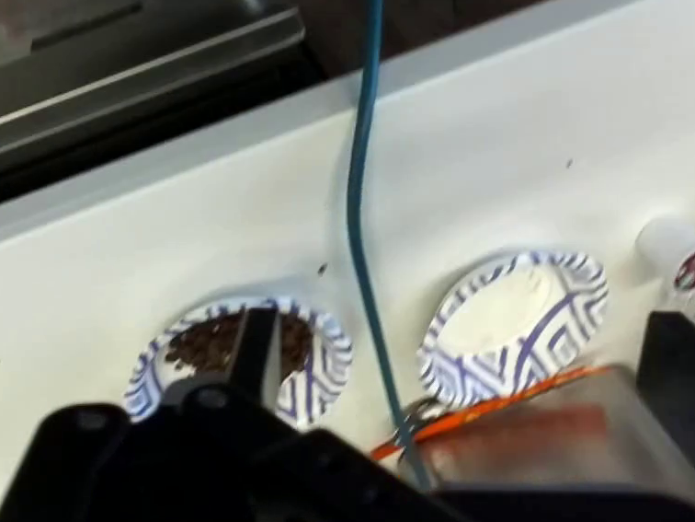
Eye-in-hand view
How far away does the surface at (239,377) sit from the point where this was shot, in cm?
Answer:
12.6 centimeters.
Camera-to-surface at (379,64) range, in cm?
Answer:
36.6 centimeters.
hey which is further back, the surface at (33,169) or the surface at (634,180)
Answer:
The surface at (634,180).
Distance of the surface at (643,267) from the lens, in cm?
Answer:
54.4 centimeters.
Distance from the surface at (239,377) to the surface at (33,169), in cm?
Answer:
32.0 centimeters.
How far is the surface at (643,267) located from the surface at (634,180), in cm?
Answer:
9.8 centimeters.
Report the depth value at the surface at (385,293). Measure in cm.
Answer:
47.2 centimeters.
